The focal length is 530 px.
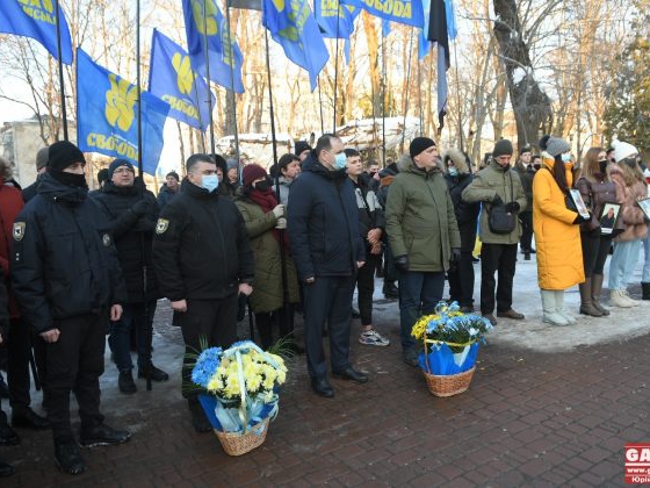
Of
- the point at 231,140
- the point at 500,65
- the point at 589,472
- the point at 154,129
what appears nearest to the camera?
the point at 589,472

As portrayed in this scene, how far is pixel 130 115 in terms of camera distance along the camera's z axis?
5.69 meters

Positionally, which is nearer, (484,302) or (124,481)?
(124,481)

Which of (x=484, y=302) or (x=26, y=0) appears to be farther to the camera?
(x=484, y=302)

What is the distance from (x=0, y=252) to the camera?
3912mm

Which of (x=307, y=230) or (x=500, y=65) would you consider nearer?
(x=307, y=230)

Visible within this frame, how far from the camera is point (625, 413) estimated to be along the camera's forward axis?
12.9 ft

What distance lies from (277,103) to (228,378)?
33.8m

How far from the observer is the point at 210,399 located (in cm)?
340

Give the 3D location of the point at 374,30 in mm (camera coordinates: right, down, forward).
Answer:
(1815, -7827, 19298)

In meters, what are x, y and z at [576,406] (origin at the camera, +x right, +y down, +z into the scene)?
(1.97, 1.27, 4.09)

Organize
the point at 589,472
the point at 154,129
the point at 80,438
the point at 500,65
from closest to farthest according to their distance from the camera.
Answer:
the point at 589,472 < the point at 80,438 < the point at 154,129 < the point at 500,65

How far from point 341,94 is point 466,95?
5945mm

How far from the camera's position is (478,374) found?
4.85 meters

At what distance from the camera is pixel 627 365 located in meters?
4.90

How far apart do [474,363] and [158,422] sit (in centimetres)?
260

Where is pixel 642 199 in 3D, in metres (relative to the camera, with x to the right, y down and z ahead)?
(4.18, -0.59, 6.86)

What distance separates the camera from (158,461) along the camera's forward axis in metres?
3.54

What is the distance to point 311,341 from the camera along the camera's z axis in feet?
14.8

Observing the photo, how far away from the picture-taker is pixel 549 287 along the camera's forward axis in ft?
20.1

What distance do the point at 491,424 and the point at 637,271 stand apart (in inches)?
271

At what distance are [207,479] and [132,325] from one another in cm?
288

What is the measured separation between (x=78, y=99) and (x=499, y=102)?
18.5 m
